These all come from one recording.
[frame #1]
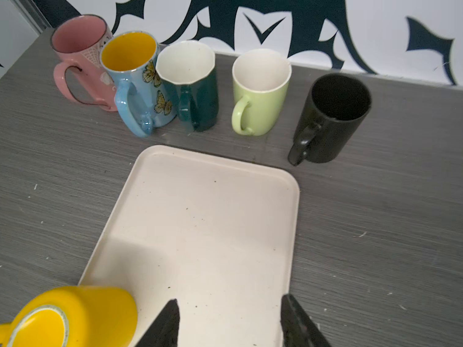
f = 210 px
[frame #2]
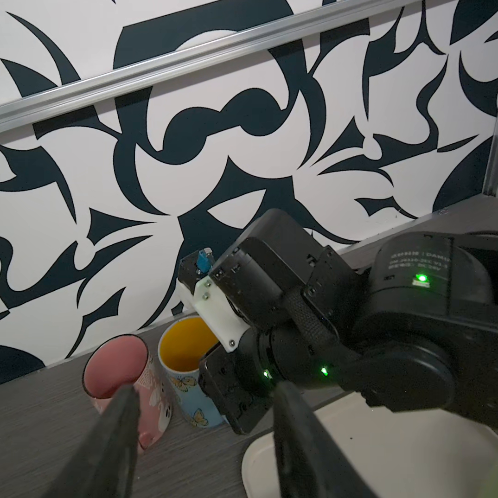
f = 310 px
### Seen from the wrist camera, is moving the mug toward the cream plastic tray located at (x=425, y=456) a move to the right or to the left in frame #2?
right

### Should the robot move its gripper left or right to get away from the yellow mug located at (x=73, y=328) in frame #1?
right

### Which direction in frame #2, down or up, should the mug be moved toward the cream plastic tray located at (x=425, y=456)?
down

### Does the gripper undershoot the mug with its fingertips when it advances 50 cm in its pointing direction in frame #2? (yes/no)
no

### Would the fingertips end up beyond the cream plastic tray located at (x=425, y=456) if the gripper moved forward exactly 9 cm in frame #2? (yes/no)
no

